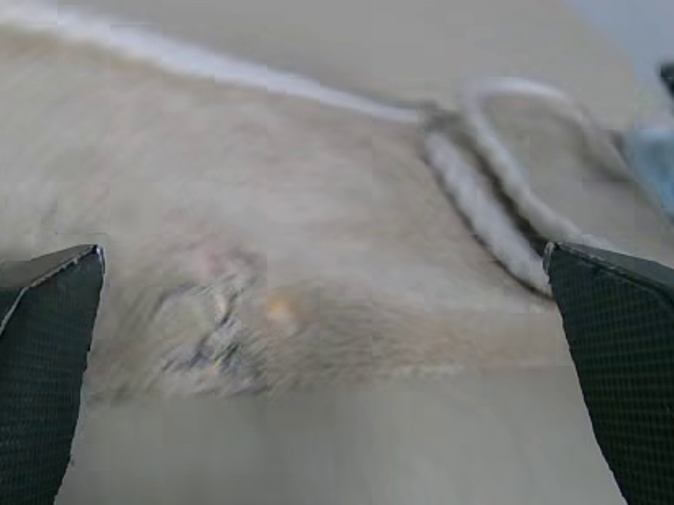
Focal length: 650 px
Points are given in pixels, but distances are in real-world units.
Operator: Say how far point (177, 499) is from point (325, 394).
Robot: approx. 46 millimeters
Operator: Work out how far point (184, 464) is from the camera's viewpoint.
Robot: approx. 120 millimeters
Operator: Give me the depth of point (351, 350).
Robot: approx. 162 millimeters
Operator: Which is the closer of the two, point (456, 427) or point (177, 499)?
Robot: point (177, 499)
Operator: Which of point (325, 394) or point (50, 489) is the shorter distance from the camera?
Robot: point (50, 489)
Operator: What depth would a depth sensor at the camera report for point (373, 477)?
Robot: approx. 148 millimeters
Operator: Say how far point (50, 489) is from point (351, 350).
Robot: approx. 93 millimeters
